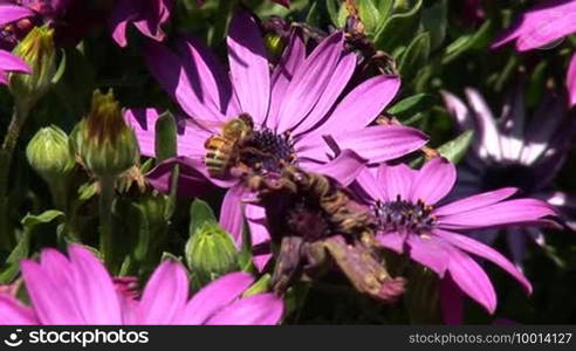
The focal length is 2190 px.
- the honeybee @ (227,145) distance from viewpoint: 17.7 inches
- sensor-to-spot at (260,193) distance: 16.4 inches
- the purple daisy flower @ (272,112) depth from viewpoint: 18.9 inches
- the flower bud @ (105,138) distance to camera: 16.8 inches
- camera-to-flower center disc @ (404,215) distance: 17.9 inches
- more remote of the spot at (527,59) and the spot at (0,76): The spot at (527,59)
